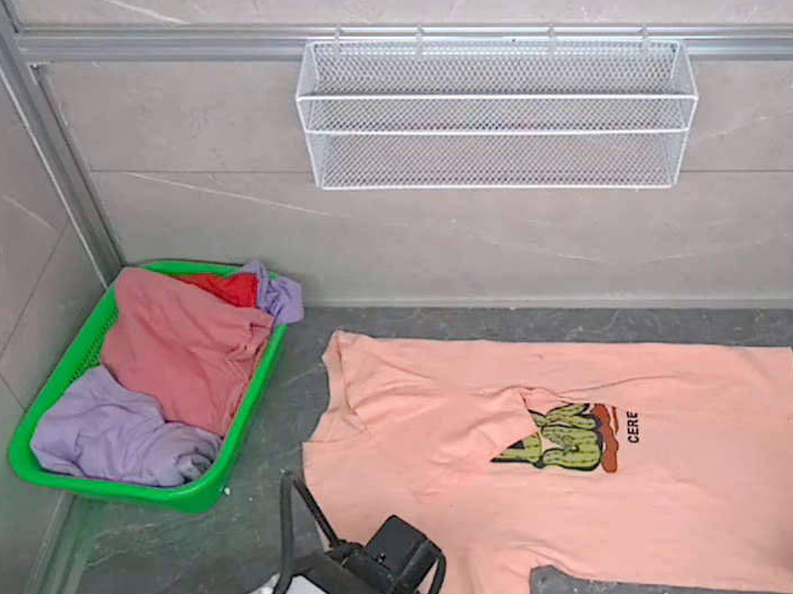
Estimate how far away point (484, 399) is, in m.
1.115
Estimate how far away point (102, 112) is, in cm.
101.4
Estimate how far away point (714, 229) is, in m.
1.168
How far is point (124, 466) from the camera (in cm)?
97.3
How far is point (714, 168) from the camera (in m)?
1.078
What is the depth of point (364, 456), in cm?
105.8
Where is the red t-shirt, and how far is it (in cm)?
(242, 289), 107.7 cm
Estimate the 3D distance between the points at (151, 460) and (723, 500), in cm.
69.8
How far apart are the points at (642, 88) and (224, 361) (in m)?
0.611
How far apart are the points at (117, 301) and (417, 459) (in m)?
0.462
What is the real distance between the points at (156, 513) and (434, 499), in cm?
34.6
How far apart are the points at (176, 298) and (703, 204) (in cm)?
71.9
